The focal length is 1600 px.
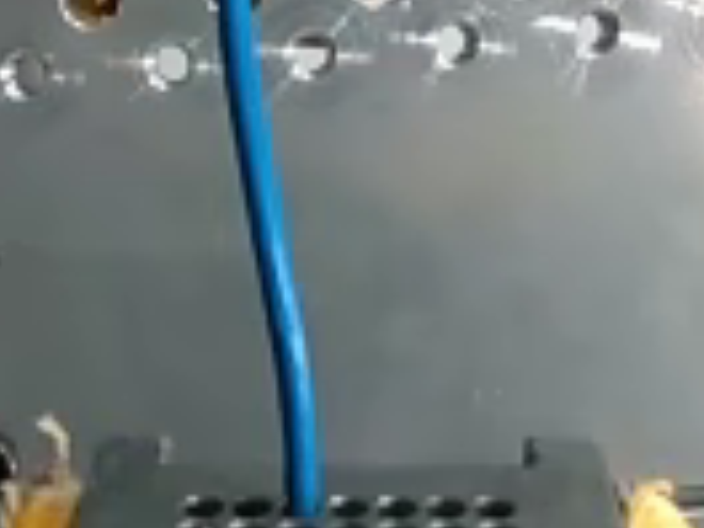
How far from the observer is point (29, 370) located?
229 millimetres

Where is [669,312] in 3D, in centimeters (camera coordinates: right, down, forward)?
(4.6, 0.7, 23.4)

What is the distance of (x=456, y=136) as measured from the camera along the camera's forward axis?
228mm

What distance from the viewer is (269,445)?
233 millimetres

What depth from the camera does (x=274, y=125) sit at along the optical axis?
226 mm

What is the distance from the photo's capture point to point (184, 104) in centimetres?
22.5

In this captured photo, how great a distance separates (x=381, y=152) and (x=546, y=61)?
2.6 centimetres

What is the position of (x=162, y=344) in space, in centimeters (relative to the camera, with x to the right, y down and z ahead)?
(-2.7, 1.2, 23.0)

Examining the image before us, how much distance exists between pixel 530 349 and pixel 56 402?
69 mm

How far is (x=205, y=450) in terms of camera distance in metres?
0.23

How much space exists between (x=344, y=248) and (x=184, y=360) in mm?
28

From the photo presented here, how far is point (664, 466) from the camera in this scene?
9.38 inches

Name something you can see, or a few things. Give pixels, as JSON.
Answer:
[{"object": "blue cable", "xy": [264, 146]}]

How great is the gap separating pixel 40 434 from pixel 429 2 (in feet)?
0.27

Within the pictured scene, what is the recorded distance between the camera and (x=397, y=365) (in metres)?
0.23
